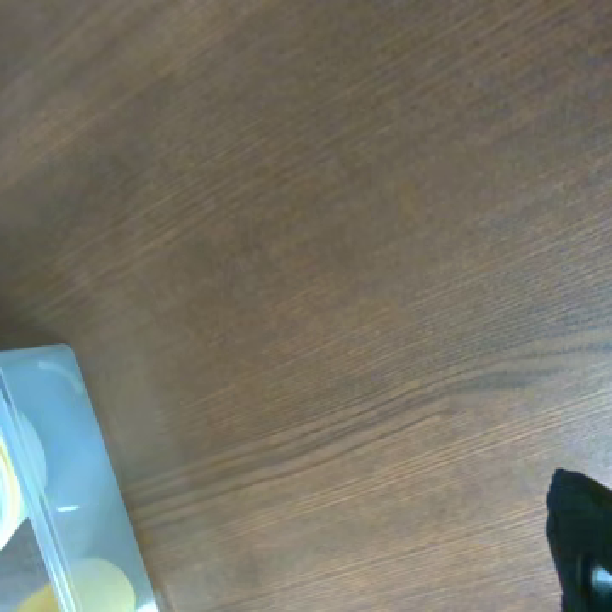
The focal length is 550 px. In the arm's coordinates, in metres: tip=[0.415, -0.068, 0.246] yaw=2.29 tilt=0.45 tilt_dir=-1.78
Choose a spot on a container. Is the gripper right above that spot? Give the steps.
Container: pixel (75, 529)
Where the gripper would land: (376, 333)
Gap right in the picture ≈ -0.173 m
Gap up in the picture ≈ -0.120 m
Picture right, in the arm's axes = (cos(yaw), sin(yaw)) = (cos(2.29), sin(2.29)) = (-0.659, 0.752)
Picture up, in the arm's axes = (-sin(yaw), cos(yaw)) = (-0.752, -0.659)
Move = gap right · picture right + gap up · picture up = -0.173 · (-0.659, 0.752) + (-0.120) · (-0.752, -0.659) = (0.204, -0.051) m
New position = tip + move = (0.415, -0.068) + (0.204, -0.051) = (0.619, -0.119) m
Distance to move = √(0.204² + (-0.051)²) = 0.210 m
Lined up (within 0.02 m)? 0.210 ≥ 0.02, so no
